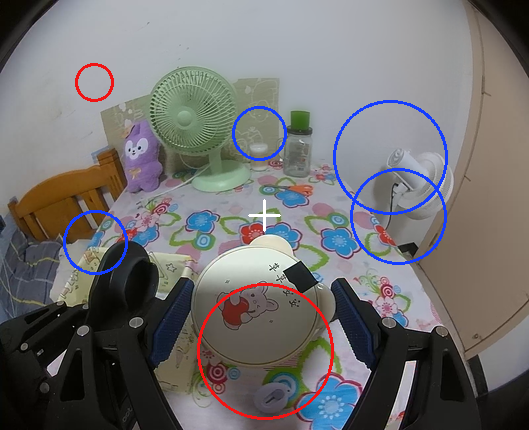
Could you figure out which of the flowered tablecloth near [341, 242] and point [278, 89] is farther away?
point [278, 89]
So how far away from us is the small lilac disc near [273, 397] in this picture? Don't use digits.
seventeen centimetres
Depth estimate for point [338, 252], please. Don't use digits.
thirty-five centimetres
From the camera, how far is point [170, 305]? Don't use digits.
eight centimetres
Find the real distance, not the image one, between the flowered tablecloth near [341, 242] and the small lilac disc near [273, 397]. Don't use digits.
thirty centimetres
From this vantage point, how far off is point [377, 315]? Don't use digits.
seven centimetres
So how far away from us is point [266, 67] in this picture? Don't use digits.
forty-seven centimetres
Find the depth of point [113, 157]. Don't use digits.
fifty-two centimetres
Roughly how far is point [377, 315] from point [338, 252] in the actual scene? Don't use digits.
twenty-nine centimetres
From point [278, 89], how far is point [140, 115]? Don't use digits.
forty-five centimetres
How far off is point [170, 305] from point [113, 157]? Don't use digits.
sixty-nine centimetres
